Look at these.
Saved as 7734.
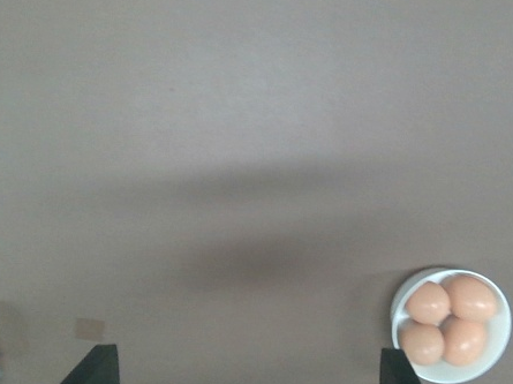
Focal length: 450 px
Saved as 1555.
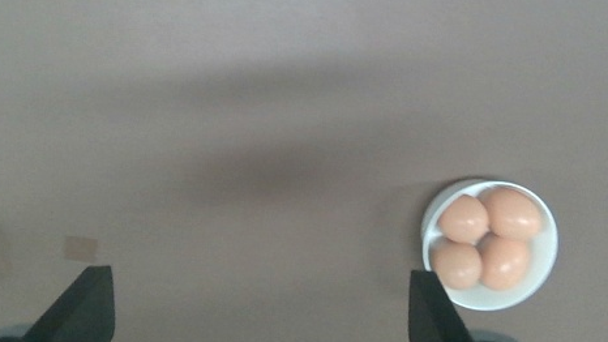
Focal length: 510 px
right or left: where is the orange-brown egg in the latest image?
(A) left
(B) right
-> B
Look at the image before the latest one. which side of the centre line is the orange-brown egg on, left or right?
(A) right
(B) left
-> A
